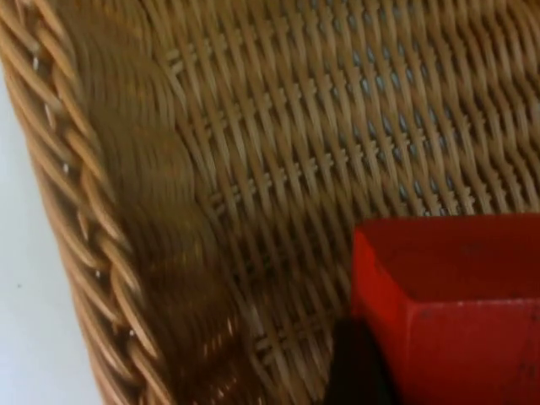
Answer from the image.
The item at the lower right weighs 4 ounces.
camera distance: the spot at pixel column 267, row 37 less than the spot at pixel column 57, row 112?
Answer:
no
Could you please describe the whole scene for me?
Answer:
The photo looks closely into a brown wicker basket with a braided rim, beside a pale surface on the left. A red block with worn edges is at the lower right, and a dark, blurry shape is next to it at the bottom.
What is the depth value of the red cube at column 456, row 305 (centimeters)?
Answer:
8.4 cm
Estimate how far from the lens the spot at pixel column 431, row 225 is. (Unit: centimeters)
Answer:
11.4 cm
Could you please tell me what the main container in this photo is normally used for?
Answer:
Holding or carrying things
Checking: how far is the spot at pixel column 479, row 67 from my camera right now (centimeters)?
Answer:
17.8 cm
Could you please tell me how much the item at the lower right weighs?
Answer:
It weighs 4 ounces.
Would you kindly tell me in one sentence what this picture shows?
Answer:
It shows a close view of a brown woven basket with a red block at the lower right.
